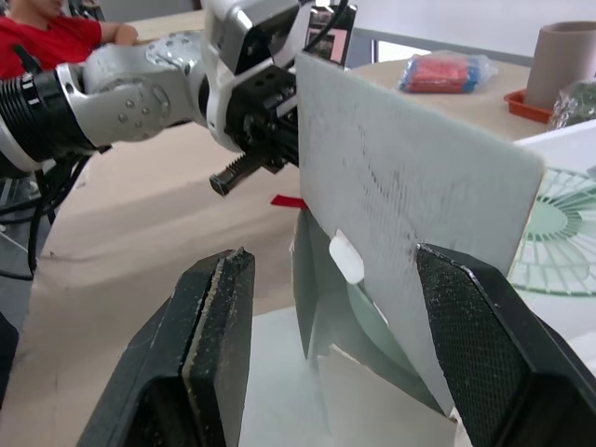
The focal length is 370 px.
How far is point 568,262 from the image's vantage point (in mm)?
149

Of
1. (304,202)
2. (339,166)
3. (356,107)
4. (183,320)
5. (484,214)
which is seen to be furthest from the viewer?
(304,202)

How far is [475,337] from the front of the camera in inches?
2.78

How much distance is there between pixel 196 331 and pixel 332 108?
11.4 cm

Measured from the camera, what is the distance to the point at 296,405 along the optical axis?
19.2 cm

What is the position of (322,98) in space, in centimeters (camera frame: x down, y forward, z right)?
(-5.4, 15.6, 1.1)

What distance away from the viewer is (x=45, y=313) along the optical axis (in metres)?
0.270

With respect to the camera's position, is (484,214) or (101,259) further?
(101,259)

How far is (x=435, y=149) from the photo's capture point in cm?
10.0

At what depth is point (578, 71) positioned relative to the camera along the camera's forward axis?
1.367 feet

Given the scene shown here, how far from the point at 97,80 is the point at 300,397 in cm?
23.5

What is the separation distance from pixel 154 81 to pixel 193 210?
0.464 ft

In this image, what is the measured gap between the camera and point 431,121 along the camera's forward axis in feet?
0.328

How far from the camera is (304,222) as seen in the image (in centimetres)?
20.5

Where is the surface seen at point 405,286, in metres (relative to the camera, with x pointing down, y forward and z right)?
(0.020, 0.120, 0.036)

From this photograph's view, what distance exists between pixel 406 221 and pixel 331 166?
5.7 cm

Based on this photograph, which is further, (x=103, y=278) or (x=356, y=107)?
(x=103, y=278)

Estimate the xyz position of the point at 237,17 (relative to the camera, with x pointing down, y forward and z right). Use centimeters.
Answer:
(-10.0, 17.6, -2.8)

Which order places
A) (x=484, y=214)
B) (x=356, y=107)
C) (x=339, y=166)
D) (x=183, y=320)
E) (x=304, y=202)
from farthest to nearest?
(x=304, y=202) → (x=339, y=166) → (x=356, y=107) → (x=484, y=214) → (x=183, y=320)

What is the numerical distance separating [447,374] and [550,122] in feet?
1.403

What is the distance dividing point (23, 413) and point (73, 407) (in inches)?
1.12

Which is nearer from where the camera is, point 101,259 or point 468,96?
point 101,259

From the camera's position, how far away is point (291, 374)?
20.6cm
